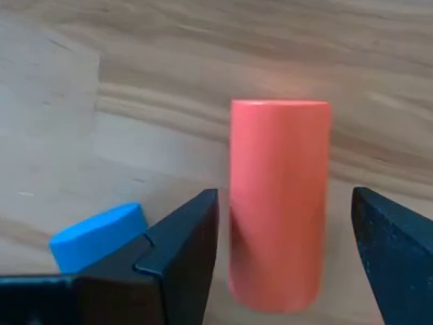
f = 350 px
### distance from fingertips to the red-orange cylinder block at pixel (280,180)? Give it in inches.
0.6 in.

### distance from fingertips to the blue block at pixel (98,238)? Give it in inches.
2.5 in.

